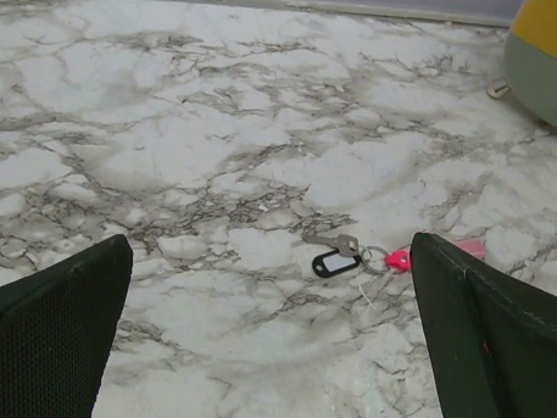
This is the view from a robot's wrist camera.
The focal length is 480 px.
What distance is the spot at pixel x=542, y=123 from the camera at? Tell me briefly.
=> About 62.5 cm from the camera.
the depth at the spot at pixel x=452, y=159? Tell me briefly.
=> It's 54.3 cm away.
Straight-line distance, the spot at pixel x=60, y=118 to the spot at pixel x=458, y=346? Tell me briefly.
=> approx 42.8 cm
